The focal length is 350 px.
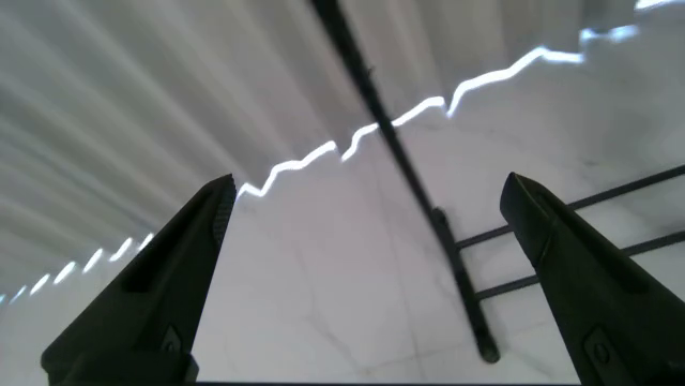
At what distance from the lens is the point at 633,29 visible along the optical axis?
42.33 inches

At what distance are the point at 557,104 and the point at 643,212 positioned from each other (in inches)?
16.69

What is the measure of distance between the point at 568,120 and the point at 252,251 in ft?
3.544

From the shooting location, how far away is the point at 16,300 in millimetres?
1734

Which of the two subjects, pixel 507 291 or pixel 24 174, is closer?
pixel 507 291

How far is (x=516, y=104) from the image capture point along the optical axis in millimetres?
1112

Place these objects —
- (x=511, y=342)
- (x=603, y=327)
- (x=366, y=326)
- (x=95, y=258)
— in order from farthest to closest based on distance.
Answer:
(x=95, y=258) → (x=366, y=326) → (x=511, y=342) → (x=603, y=327)

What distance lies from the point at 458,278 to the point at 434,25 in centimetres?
79.4

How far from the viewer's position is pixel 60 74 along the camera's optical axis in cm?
102.8

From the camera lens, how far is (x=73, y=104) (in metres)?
1.097

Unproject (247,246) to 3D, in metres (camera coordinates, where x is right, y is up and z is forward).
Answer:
(-0.335, -0.186, 1.264)

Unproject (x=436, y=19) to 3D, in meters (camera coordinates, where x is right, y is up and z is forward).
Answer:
(0.305, 0.555, 1.096)

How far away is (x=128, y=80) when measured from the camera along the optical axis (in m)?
1.081

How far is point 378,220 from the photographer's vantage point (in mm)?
1071

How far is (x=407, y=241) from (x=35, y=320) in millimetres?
1732

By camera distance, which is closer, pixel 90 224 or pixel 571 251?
pixel 571 251

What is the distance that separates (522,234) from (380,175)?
1004mm

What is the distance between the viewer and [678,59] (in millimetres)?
943

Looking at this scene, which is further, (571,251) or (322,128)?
(322,128)

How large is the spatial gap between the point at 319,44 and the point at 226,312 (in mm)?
920

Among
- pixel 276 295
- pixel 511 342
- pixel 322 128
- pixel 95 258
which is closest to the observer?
pixel 511 342

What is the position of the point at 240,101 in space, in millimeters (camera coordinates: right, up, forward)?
(-351, 330, 1222)

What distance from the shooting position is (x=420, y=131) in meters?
1.240
